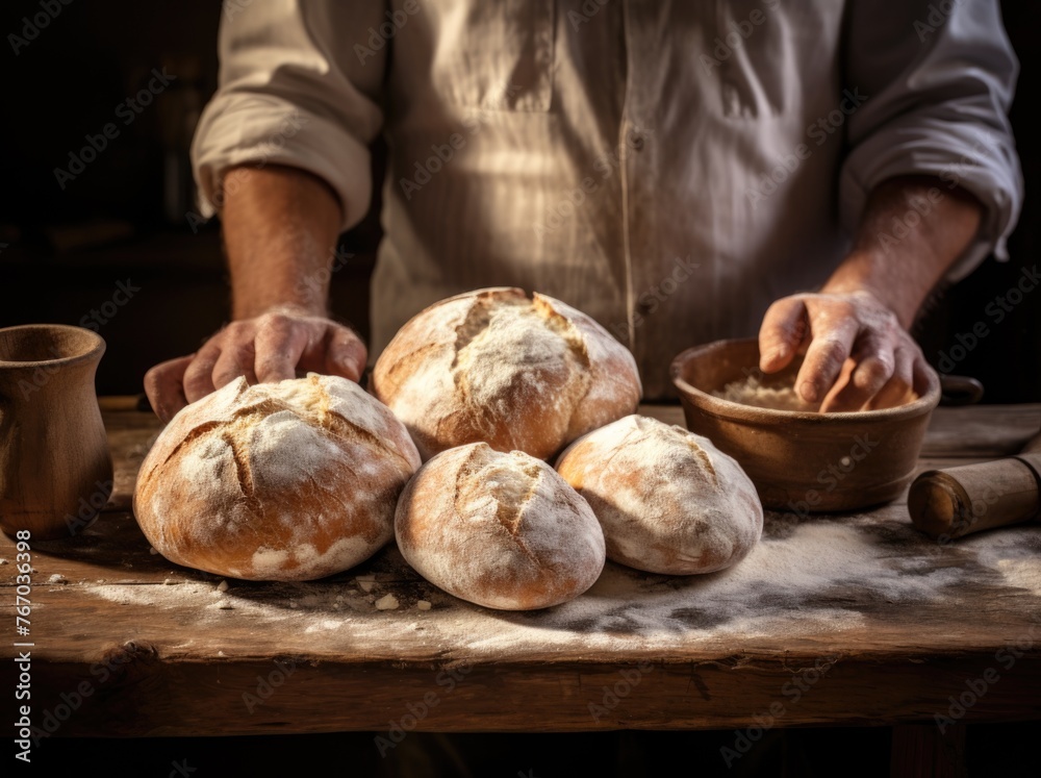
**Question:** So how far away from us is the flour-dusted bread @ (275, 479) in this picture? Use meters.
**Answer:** It's roughly 0.942 meters from the lens.

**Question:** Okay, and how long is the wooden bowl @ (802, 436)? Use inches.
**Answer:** 7.6 inches, roughly.

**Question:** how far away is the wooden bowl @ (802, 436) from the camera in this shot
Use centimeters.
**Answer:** The depth is 104.9 centimeters.

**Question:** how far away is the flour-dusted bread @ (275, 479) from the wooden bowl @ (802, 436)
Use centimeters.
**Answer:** Around 38.4 centimeters.

